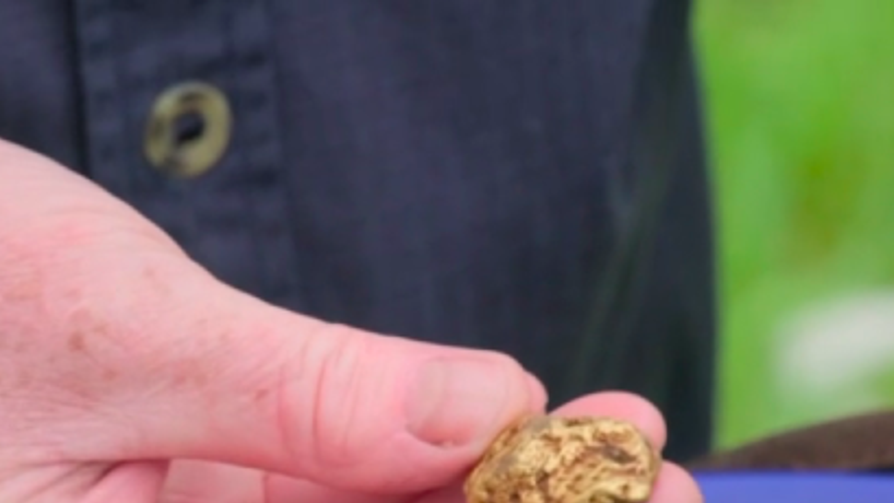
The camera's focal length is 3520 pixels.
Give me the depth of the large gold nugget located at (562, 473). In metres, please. 0.516m
